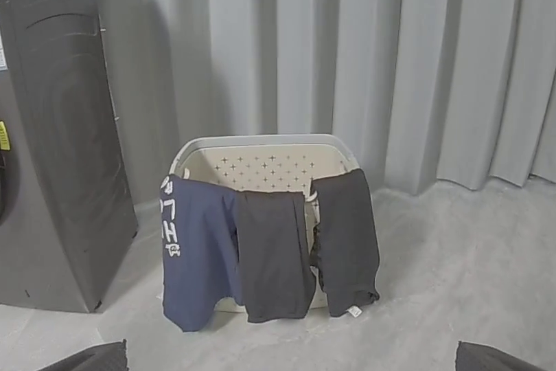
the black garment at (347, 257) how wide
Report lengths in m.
0.128 m

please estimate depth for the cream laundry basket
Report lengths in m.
0.902 m

